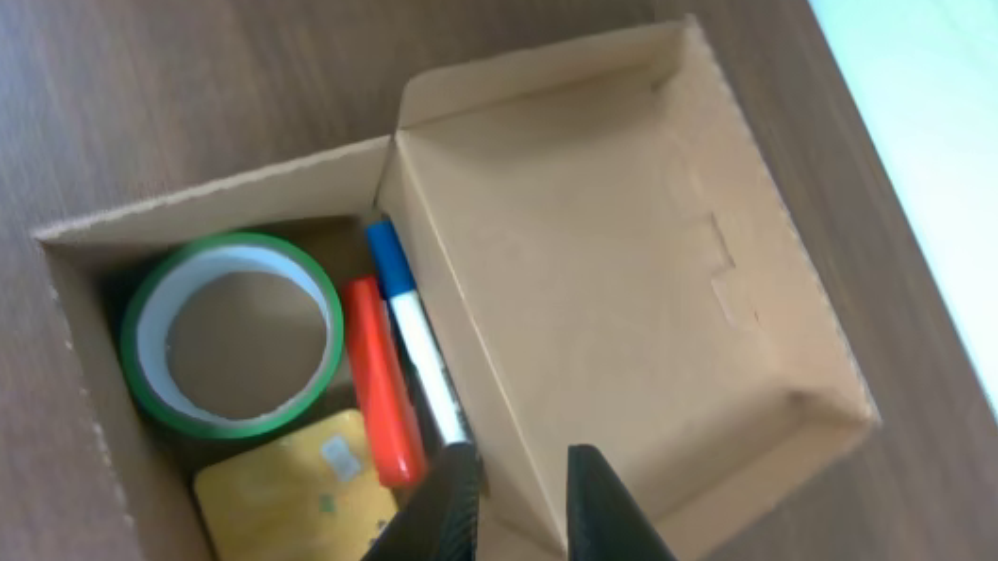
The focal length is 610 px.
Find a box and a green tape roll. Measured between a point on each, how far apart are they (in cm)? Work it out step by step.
Box: pixel (636, 329), depth ≈ 27.3 cm
Green tape roll: pixel (234, 254), depth ≈ 28.5 cm
Offset in the image plane ≈ 18.8 cm
Depth offset = 28.5 − 27.3 = 1.2 cm
Total distance = √(offset in the image plane² + depth offset²) = √(18.8² + 1.2²) = 18.8 cm
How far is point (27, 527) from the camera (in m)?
0.27
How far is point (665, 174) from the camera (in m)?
0.30
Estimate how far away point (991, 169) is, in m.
0.41
